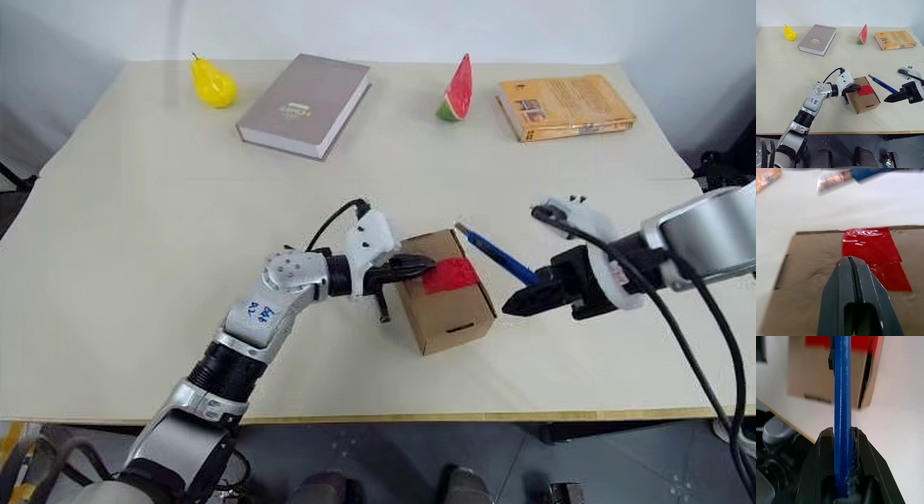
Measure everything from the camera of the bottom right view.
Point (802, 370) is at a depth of 151mm.
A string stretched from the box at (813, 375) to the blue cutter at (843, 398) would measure 94mm.
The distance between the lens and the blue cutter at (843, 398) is 67mm.
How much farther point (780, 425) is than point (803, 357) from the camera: 248mm.
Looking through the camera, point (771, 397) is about 289mm away.
